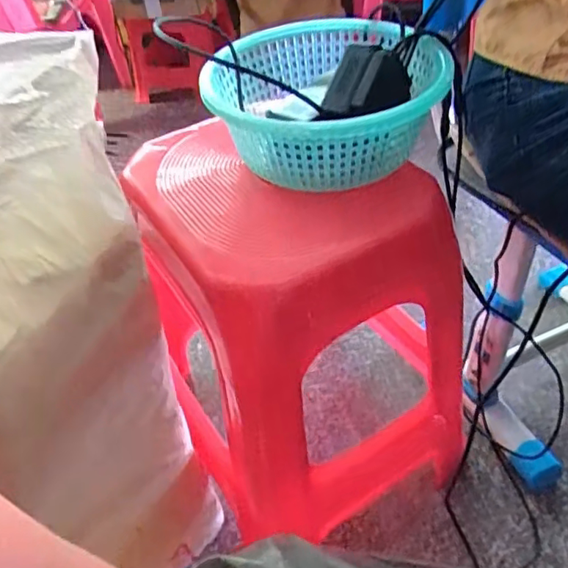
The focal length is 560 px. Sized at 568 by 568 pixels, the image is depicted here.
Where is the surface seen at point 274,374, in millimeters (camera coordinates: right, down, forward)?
(-9, 90, 556)

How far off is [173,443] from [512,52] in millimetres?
530

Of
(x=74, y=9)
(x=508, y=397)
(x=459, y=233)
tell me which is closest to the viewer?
(x=508, y=397)

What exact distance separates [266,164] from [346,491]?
1.297 ft

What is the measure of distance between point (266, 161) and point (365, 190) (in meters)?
0.101

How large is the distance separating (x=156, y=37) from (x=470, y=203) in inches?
41.52

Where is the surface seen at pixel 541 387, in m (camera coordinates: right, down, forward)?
(0.427, 0.171, 0.924)

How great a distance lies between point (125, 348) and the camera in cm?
50.2

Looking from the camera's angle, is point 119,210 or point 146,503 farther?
point 146,503

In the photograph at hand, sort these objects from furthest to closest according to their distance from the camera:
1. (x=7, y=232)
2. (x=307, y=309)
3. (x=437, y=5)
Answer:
(x=437, y=5)
(x=307, y=309)
(x=7, y=232)

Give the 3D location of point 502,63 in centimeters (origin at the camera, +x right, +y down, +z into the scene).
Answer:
(21.4, -21.6, 54.7)

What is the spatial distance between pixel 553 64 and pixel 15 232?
0.469 meters

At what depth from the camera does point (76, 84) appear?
0.407 metres

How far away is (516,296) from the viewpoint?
2.401 ft

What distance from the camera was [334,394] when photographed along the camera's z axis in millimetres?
960

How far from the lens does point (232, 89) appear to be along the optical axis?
23.65 inches

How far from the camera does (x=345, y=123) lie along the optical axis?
45.8 cm

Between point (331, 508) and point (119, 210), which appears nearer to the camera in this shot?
point (119, 210)

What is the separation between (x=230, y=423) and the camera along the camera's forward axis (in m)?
0.615

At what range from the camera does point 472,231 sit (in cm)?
123.5

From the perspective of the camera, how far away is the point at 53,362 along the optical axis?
1.358ft

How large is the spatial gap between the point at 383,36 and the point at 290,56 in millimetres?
106

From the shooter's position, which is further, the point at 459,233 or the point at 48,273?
the point at 459,233
